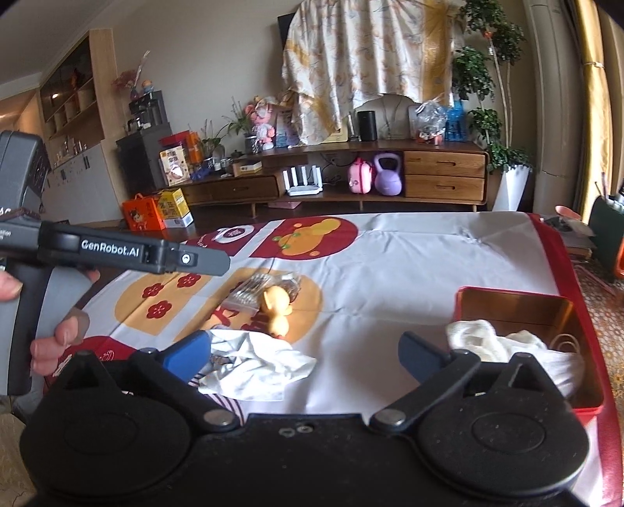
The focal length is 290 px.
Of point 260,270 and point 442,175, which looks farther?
point 442,175

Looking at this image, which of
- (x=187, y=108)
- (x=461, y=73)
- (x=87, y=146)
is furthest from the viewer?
(x=87, y=146)

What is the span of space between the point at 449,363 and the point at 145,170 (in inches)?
104.92

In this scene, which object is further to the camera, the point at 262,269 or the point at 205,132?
the point at 205,132

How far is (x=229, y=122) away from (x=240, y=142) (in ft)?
0.667

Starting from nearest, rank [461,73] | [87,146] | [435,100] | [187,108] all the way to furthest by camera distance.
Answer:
[461,73] → [435,100] → [187,108] → [87,146]

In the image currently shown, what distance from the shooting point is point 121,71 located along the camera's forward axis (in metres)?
2.001

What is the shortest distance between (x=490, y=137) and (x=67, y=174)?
4.314 meters

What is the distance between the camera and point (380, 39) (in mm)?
1332

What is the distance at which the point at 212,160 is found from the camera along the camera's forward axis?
2.197 meters

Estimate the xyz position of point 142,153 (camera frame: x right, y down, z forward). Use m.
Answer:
(-1.400, -0.958, 2.060)

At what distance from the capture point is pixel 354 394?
0.294m

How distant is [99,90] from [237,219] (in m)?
2.100

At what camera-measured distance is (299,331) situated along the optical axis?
396mm

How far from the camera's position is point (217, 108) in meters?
2.020

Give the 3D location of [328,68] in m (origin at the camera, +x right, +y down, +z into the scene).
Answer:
(0.137, -1.244, 1.525)

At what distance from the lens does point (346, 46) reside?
1412 millimetres

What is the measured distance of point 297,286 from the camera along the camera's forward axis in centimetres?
47.4

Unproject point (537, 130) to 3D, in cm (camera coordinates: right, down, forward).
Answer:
(137.8, -80.7, 117.3)

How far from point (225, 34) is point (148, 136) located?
1065 mm

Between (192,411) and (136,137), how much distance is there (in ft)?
8.681

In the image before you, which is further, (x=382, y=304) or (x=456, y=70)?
(x=456, y=70)

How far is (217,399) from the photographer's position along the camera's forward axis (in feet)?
0.995
